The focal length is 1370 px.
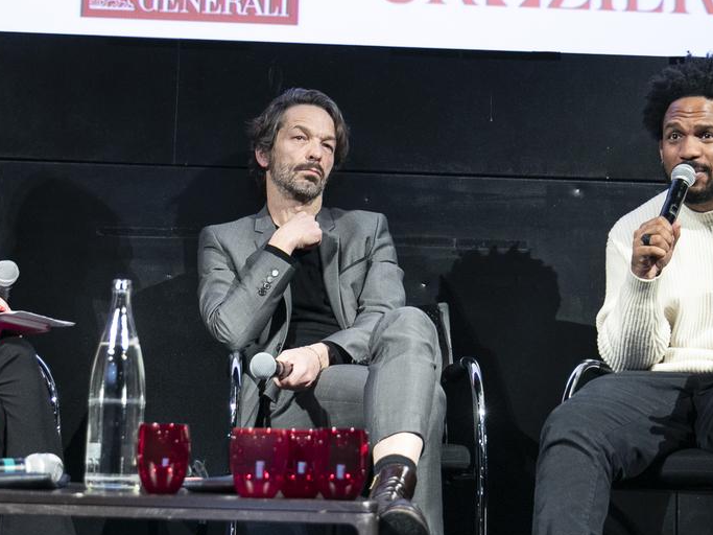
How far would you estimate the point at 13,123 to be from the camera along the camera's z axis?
3418 mm

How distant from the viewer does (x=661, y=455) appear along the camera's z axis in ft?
8.83

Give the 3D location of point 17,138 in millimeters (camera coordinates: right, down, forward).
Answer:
(-852, -324, 3416)

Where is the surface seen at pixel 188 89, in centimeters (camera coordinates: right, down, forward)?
(-42, -45, 345)

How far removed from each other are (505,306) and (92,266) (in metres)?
1.04

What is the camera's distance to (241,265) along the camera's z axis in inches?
125

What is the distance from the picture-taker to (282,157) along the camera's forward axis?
3.22 meters

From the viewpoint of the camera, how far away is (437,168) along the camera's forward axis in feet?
11.4

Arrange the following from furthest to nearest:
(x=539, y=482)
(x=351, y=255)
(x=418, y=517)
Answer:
(x=351, y=255) > (x=539, y=482) > (x=418, y=517)

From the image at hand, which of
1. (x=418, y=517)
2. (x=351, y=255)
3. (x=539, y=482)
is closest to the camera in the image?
(x=418, y=517)

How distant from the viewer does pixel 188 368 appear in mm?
3413

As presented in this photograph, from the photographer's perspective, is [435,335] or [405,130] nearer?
[435,335]

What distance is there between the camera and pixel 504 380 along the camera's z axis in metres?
3.45

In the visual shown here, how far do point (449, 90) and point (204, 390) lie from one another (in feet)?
3.21

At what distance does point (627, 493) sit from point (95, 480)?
1.87 meters

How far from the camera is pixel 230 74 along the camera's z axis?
3457mm

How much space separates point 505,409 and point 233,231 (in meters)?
0.83

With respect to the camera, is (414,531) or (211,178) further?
(211,178)

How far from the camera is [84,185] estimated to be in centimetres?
342

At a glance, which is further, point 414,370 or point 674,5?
point 674,5

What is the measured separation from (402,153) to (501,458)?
31.7 inches

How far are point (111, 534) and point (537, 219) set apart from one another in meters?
1.31

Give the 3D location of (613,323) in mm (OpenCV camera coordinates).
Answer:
(545, 118, 2923)
